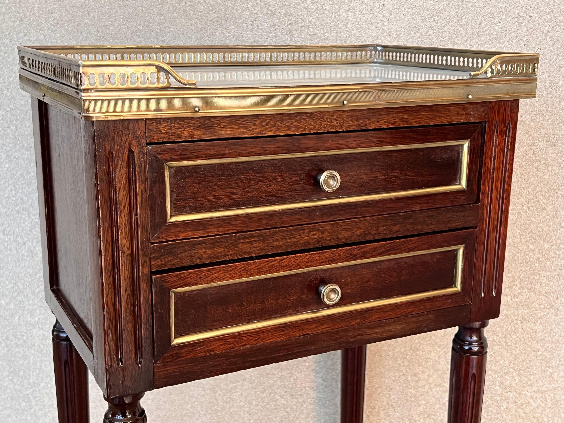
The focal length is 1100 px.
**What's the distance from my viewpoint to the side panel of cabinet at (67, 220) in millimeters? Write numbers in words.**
Nine hundred ninety-four millimetres.

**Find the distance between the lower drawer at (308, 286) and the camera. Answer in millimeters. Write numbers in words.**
Nine hundred eighty millimetres.

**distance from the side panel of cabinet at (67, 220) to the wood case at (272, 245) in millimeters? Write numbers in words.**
One hundred ninety-two millimetres.

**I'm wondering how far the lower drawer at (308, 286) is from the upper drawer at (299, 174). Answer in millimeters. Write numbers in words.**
One hundred four millimetres.

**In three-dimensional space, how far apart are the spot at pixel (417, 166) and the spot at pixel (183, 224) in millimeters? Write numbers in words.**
Two hundred thirty-two millimetres.

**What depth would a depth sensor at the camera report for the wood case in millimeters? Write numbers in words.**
Nine hundred fifty-one millimetres.

